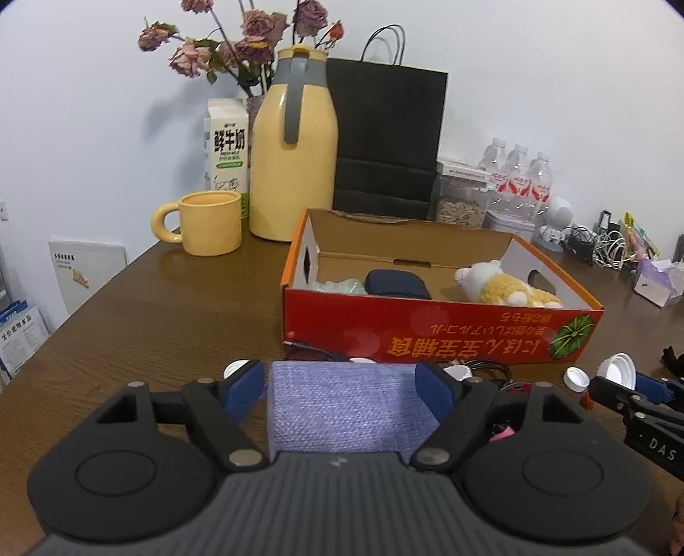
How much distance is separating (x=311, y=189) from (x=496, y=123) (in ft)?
1.594

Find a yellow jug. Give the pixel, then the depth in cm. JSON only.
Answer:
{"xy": [295, 150], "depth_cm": 42.7}

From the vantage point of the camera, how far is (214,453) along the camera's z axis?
6.1 cm

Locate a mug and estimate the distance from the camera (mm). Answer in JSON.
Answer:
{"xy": [210, 223], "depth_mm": 407}

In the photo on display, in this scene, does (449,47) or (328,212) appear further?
(449,47)

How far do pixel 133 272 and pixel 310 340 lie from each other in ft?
0.948

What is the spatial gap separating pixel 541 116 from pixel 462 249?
18.86 inches

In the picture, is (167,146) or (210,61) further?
(167,146)

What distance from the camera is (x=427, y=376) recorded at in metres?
0.129

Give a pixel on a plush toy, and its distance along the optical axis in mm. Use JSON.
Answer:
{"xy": [505, 287], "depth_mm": 279}

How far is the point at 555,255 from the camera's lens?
0.624 meters

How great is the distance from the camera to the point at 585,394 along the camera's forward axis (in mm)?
231

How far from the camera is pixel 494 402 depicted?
0.084 metres

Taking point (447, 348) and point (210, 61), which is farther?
point (210, 61)

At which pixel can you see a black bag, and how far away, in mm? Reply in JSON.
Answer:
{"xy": [385, 141], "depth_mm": 550}

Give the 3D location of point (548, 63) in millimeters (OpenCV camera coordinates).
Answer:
(507, -540, 507)

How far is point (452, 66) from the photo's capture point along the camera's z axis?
0.552 metres

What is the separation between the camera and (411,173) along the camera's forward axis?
0.567m

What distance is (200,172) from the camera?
697 millimetres

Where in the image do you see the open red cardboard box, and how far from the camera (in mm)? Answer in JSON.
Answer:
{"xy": [428, 338], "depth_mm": 252}

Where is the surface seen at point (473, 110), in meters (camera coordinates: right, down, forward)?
(0.302, -0.397, 0.596)

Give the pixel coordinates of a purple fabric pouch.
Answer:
(346,411)

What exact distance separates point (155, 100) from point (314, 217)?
0.595 meters
